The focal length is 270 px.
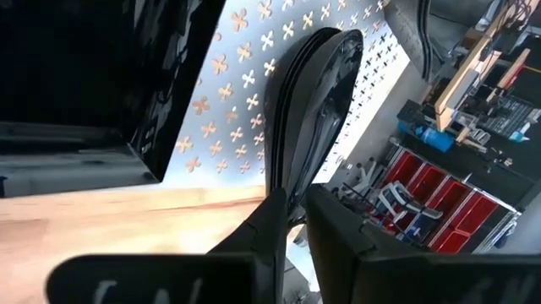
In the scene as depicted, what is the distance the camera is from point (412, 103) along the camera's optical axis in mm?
1615

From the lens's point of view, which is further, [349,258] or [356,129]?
[356,129]

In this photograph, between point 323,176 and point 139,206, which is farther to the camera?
point 139,206

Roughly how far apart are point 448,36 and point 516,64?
4.052m

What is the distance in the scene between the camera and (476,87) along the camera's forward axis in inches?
63.66

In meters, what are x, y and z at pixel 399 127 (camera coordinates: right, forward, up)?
(1.712, 3.687, 0.364)

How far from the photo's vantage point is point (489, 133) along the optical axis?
10.934 ft

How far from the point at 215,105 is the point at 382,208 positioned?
375.8 centimetres

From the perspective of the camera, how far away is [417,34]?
0.127m

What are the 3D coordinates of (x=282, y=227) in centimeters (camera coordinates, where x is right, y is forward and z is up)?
(0.3, 7.2, -1.9)

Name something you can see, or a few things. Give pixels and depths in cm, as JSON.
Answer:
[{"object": "glossy black teardrop plate", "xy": [313, 101], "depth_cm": 11.1}]

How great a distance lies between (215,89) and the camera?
0.321 feet

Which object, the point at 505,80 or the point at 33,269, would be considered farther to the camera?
the point at 505,80

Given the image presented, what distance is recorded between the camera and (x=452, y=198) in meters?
3.331

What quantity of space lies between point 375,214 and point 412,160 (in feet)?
2.817

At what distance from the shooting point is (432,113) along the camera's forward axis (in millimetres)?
1567

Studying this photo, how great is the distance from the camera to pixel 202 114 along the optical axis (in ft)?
0.327

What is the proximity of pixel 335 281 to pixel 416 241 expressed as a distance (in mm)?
3997
